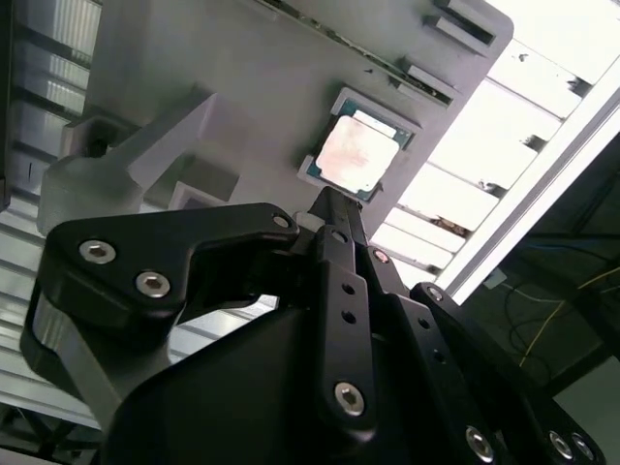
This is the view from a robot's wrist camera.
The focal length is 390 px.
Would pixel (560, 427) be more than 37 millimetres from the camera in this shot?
Yes
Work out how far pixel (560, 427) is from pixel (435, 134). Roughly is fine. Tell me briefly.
approx 199 millimetres
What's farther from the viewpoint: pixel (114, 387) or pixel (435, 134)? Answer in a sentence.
Pixel (435, 134) is farther.
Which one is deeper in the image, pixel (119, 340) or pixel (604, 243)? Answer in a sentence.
The more distant is pixel (604, 243).
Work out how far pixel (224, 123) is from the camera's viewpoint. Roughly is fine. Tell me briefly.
Roughly 251 millimetres.
